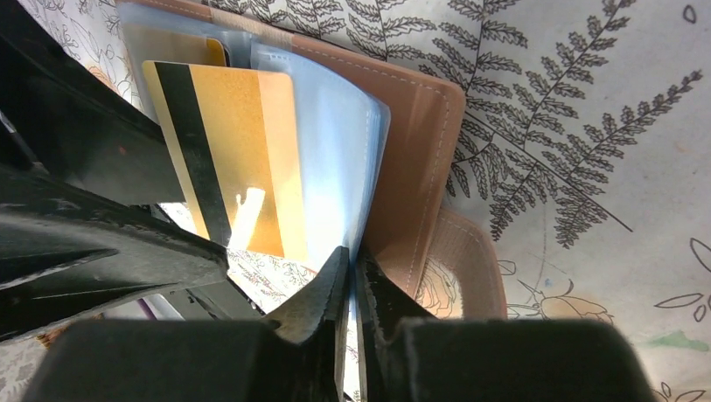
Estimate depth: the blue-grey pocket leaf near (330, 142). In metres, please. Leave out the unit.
0.122

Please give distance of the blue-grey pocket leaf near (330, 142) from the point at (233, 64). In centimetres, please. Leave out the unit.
4.7

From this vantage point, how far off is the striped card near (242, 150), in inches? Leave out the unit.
5.5

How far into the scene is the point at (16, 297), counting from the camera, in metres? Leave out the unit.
0.124

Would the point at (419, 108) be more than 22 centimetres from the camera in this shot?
No.

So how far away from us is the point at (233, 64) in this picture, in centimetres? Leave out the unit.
13.4

